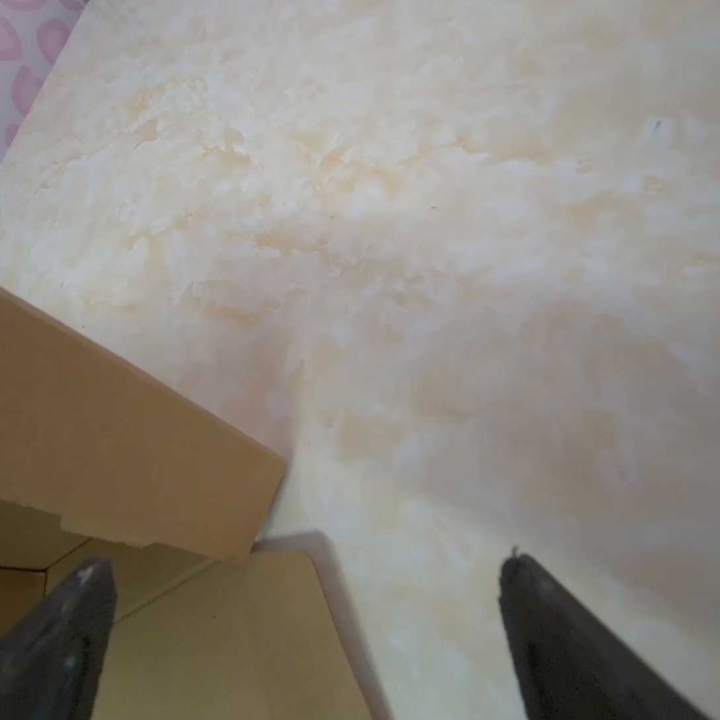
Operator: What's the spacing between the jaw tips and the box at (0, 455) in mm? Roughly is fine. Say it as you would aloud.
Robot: Ninety-seven millimetres
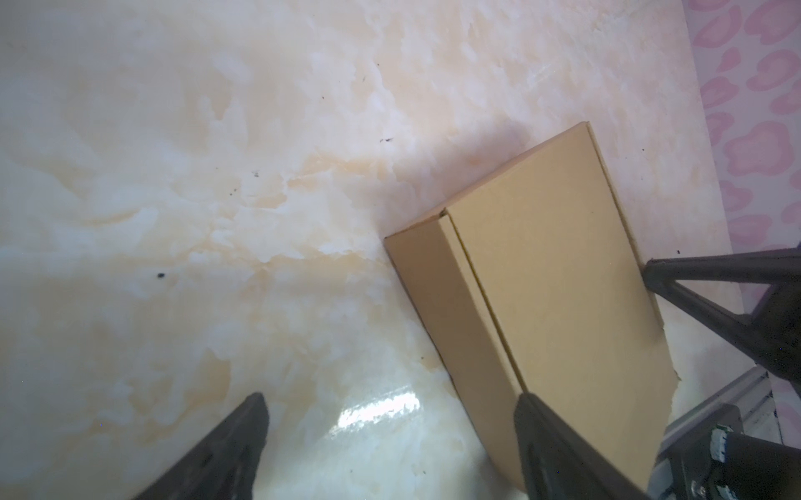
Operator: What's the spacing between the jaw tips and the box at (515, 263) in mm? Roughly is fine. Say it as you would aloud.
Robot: Eighty-four millimetres
